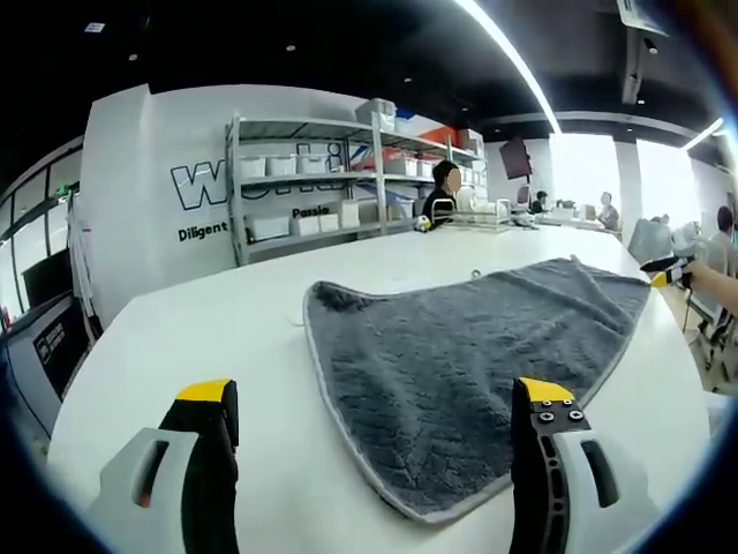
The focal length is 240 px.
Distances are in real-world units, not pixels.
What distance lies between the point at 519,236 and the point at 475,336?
106.2cm

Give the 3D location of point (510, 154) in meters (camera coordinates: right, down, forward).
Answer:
(1.366, -1.207, 1.898)

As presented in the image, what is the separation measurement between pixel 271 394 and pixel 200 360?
14.3cm

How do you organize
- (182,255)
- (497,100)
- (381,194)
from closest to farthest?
(182,255) < (381,194) < (497,100)

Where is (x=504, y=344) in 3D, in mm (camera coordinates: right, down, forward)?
(139, 71, 221)

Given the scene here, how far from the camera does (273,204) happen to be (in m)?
2.480

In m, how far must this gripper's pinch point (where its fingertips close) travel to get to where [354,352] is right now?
0.145

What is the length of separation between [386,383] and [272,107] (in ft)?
10.314

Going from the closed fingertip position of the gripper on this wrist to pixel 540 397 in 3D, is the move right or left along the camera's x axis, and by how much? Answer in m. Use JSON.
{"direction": "right", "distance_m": 0.073}

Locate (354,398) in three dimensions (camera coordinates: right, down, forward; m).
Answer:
(-0.015, 0.104, 0.189)

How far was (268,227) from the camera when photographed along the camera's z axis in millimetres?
2177

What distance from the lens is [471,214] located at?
48.72 inches

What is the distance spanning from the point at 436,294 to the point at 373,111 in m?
2.707

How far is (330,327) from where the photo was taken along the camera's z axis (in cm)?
31.9

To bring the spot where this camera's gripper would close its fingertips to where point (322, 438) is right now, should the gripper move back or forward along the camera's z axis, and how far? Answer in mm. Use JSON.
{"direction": "forward", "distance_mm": 33}

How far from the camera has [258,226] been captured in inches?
83.00

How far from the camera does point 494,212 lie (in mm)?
1126

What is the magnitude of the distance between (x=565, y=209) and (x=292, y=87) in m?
4.051

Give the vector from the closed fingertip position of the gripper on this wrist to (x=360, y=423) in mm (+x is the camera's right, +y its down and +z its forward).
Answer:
(-6, 61, 37)

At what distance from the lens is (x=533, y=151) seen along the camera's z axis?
4.692 meters

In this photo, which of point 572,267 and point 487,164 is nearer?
point 572,267

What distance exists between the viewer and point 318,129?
227.3cm

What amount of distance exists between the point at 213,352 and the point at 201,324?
0.131m

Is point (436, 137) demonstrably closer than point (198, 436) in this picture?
No

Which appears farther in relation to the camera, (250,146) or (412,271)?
(250,146)

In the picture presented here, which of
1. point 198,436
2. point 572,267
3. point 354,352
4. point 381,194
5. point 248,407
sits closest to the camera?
point 198,436

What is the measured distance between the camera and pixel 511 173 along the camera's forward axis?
2.095 metres
